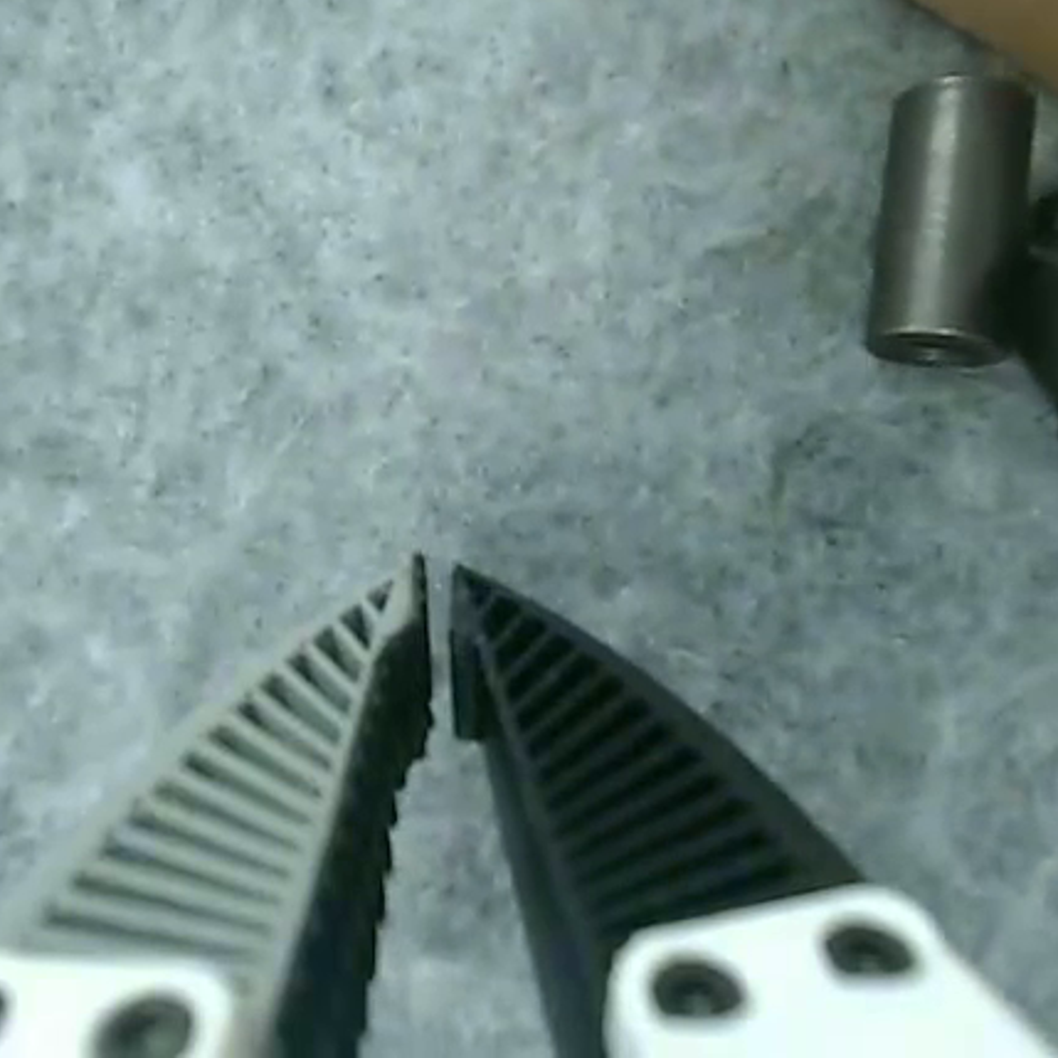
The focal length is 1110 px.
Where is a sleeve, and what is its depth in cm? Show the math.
Position in the image: (945, 220)
Edges: (931, 364), (971, 78)
Apparent size = √((971 - 931)² + (364 - 78)²) = 289 px
Real size ≈ 3.6 cm
Distance from the camera = focal length · real size / apparent size = 1110 · 3.6 / 289 = 13.8 cm
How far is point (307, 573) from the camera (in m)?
0.143
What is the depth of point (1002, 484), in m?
0.152
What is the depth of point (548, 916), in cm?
8.8
